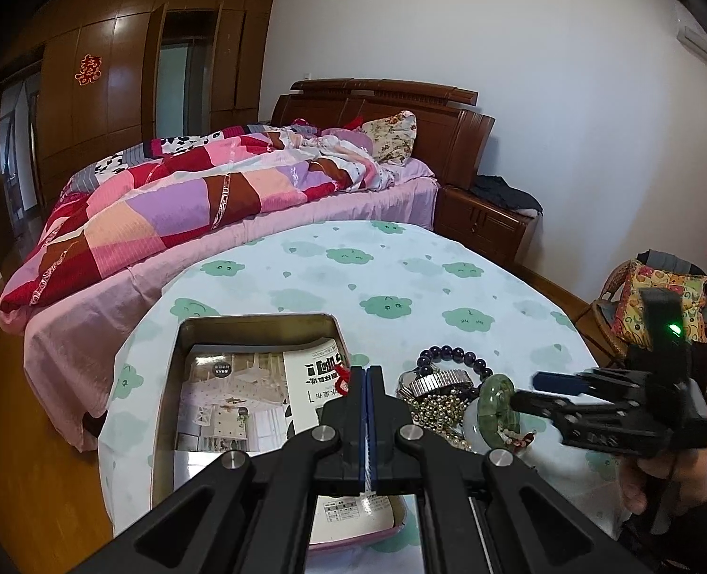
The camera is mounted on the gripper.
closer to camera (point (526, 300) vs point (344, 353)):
Point (344, 353)
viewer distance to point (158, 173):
81.2 centimeters
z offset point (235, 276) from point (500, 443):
18.3 centimeters
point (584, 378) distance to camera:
18.5 centimeters
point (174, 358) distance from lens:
19.7 centimeters
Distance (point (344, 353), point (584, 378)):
22.0 centimeters
